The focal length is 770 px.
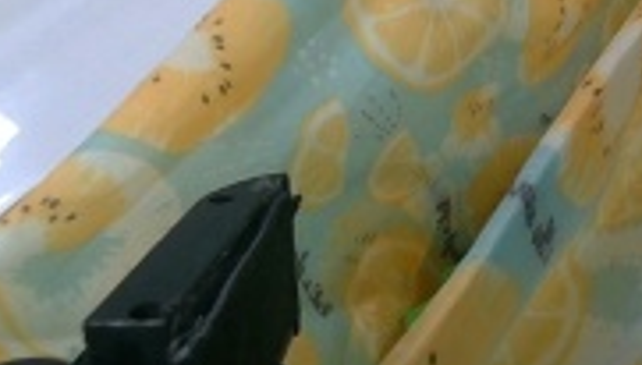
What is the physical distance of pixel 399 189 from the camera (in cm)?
20.1

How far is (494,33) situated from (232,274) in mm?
142

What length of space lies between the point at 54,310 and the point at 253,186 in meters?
0.075

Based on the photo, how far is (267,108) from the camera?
17.6 cm

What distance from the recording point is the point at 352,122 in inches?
7.37

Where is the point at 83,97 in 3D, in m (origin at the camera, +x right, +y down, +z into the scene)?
(-0.087, -0.032, 0.312)

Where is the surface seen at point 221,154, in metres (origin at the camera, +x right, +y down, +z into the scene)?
(-0.020, -0.006, 0.172)

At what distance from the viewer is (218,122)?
0.561 feet

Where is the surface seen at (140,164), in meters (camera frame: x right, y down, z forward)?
(-0.035, -0.004, 0.164)

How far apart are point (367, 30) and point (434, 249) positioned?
0.065 metres

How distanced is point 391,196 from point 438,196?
1.6 cm

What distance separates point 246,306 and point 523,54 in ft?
0.493

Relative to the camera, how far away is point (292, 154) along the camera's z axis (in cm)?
18.0

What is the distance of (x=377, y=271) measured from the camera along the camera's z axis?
0.203 m

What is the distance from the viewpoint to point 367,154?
0.629 feet

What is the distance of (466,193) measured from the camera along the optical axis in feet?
0.706

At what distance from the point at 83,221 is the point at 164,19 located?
0.184 meters

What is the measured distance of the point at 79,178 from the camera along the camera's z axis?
0.161m
